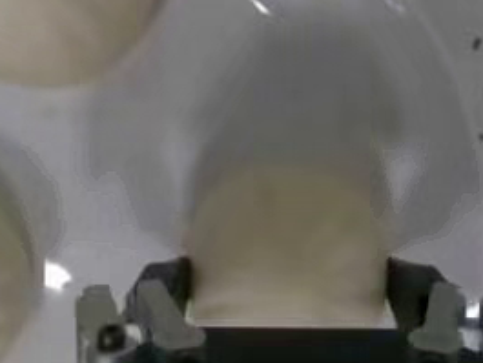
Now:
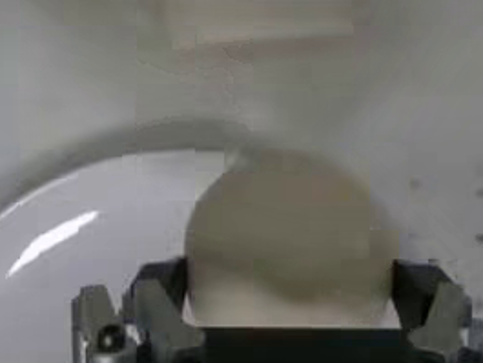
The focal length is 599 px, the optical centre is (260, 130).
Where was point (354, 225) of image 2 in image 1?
moved
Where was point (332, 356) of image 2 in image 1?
on the gripper
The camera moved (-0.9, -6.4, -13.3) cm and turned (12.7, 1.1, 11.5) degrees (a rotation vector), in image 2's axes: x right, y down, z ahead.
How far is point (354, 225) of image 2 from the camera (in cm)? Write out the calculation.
Same point in image 1: it moved, so can't triangulate
Estimated depth: about 21.8 cm
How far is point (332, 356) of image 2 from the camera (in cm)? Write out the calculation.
Same point in image 1: it moves with the camera, so can't triangulate
Estimated depth: about 15.0 cm
